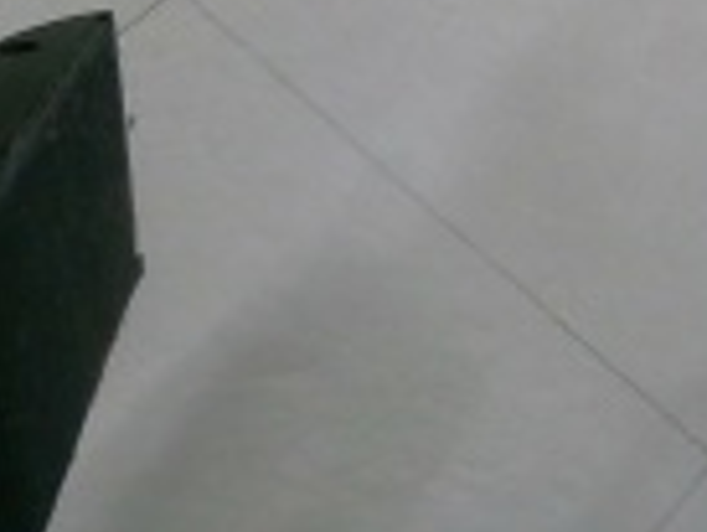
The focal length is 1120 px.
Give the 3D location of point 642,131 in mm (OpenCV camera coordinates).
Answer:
(38, -18, 144)

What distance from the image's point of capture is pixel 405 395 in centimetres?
13.2

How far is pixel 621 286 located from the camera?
13.7 cm

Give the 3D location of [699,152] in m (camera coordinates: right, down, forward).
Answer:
(0.045, -0.015, 0.143)

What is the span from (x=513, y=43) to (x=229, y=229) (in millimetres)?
46

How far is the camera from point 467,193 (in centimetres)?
14.1

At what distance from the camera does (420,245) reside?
0.455ft

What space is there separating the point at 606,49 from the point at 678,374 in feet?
0.148

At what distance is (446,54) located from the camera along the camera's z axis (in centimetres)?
14.8

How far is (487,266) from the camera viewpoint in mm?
138

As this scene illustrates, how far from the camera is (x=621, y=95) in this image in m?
0.146

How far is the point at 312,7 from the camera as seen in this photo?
15.1cm

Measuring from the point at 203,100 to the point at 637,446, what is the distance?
69 millimetres

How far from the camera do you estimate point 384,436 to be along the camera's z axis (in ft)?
0.427

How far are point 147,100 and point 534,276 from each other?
0.179 feet

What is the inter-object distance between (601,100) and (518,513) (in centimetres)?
5.5

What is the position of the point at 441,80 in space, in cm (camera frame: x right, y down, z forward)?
(1.2, -2.5, 14.7)

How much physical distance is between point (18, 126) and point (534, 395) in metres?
0.070
